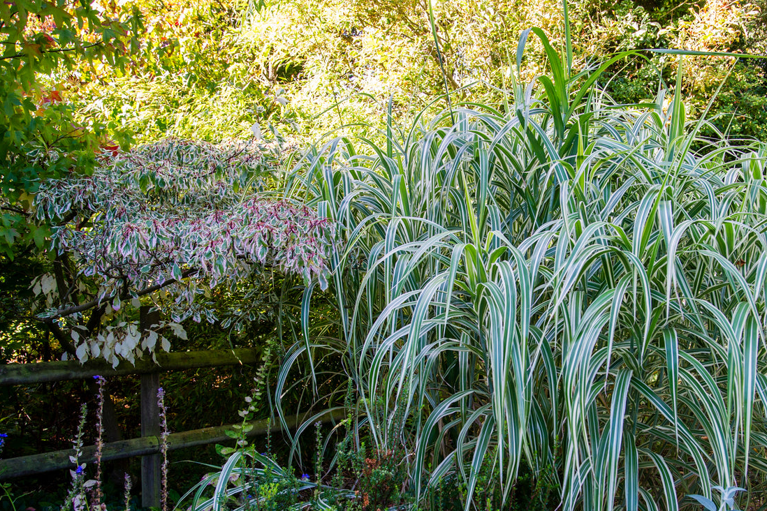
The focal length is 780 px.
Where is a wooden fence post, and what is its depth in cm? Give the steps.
Location: (149, 422)
Edge pixels: (145, 306), (151, 505)
Size in the image = √((151 - 145)² + (505 - 306)²) = 199 px
Actual size ≈ 95.5 cm
Depth = focal length × actual size / size in the image = 780 × 95.5 / 199 = 374.3 cm
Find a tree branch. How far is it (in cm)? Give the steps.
Location: (104, 301)
Edge pixels: (37, 319), (196, 272)
Size in the image = √((196 - 37)² + (319 - 272)²) = 166 px
Actual size ≈ 72.8 cm
Depth = focal length × actual size / size in the image = 780 × 72.8 / 166 = 342.1 cm
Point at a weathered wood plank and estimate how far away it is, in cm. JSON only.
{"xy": [143, 446], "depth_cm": 365.8}
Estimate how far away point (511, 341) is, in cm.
249.9
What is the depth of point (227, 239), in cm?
310.1
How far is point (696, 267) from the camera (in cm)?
310.3
